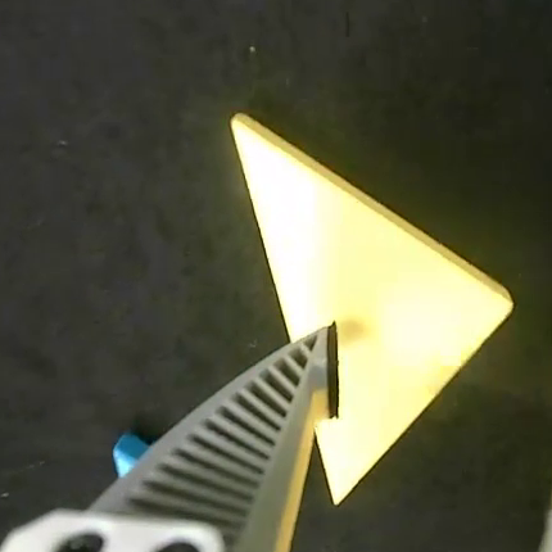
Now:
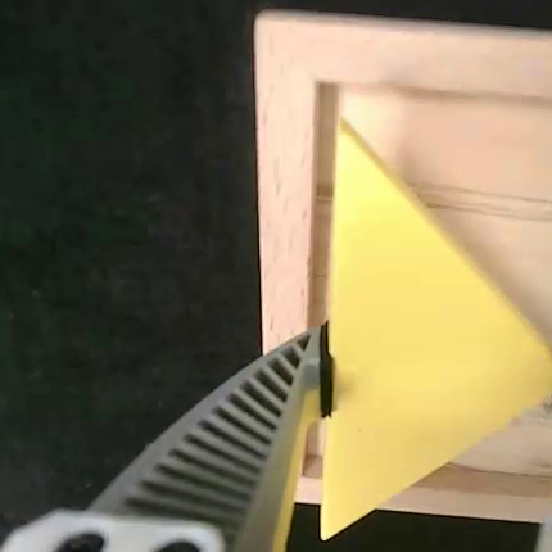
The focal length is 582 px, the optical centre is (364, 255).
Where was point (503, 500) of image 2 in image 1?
out of view
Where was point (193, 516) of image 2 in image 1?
on the gripper
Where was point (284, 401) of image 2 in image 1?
on the gripper
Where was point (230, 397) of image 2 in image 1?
on the gripper
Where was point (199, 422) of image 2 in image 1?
on the gripper
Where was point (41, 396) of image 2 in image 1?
out of view
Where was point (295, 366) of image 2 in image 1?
on the gripper
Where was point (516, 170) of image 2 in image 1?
out of view
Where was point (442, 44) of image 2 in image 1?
out of view
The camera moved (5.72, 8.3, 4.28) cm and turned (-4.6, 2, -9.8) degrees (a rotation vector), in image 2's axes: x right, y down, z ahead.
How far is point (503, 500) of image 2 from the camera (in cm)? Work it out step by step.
In image 1: out of view, so can't triangulate
Depth: about 15.4 cm
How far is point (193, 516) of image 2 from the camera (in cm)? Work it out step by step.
In image 1: it moves with the camera, so can't triangulate
Depth: about 7.8 cm
